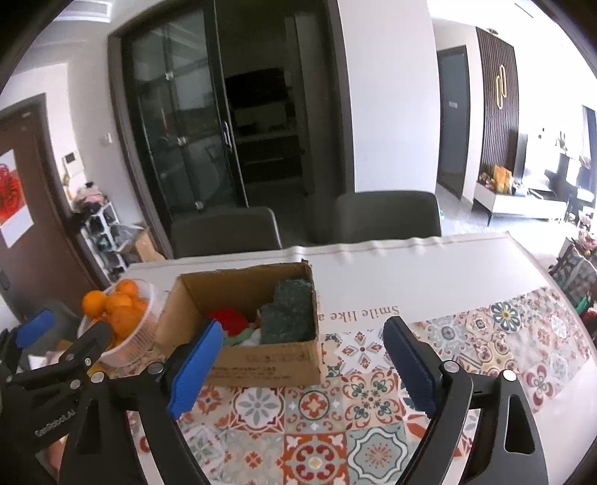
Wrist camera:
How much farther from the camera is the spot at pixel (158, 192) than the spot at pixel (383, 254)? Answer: Approx. 34.0 in
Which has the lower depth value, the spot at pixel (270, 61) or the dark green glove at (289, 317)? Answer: The dark green glove at (289, 317)
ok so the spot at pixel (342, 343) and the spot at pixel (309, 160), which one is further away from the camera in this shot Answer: The spot at pixel (309, 160)
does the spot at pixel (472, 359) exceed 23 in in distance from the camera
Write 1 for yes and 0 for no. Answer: 0
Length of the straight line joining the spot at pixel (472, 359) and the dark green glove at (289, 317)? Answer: Approx. 14.0 in
